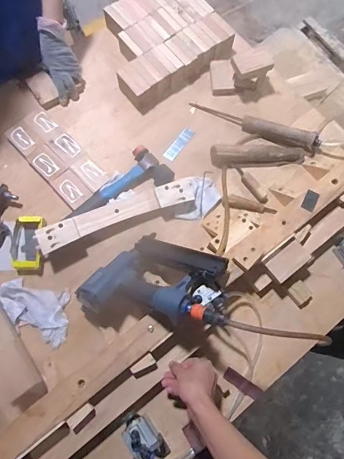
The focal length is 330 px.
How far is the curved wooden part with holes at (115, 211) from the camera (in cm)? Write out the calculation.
Opposite edges: (37, 244), (193, 186)
Physical span ≈ 38.6 cm
Apparent span = √((193 - 37)² + (244 - 186)²) = 166 px
Distance from the camera = focal length × physical span / apparent span = 330 × 38.6 / 166 = 76.7 cm
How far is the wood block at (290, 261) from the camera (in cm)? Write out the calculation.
Opposite edges: (271, 274), (303, 247)
Physical span ≈ 9.2 cm
Apparent span = √((303 - 271)² + (274 - 247)²) = 42 px
Distance from the camera = focal length × physical span / apparent span = 330 × 9.2 / 42 = 72.3 cm
